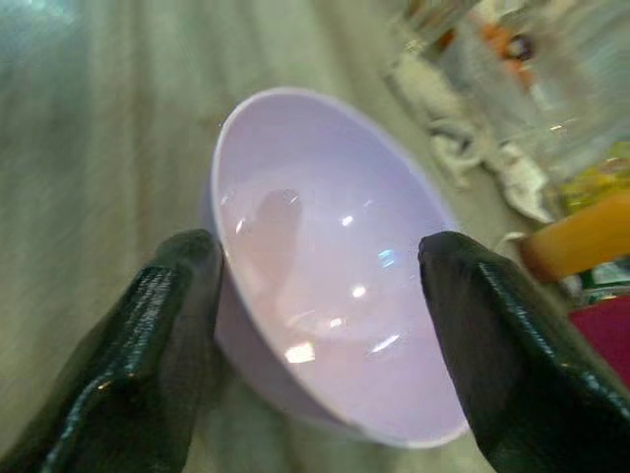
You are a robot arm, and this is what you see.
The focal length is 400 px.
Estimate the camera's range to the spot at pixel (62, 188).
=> 5.8 inches.
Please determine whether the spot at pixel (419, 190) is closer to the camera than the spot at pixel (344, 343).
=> no
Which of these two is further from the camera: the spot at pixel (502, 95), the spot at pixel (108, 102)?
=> I think the spot at pixel (502, 95).
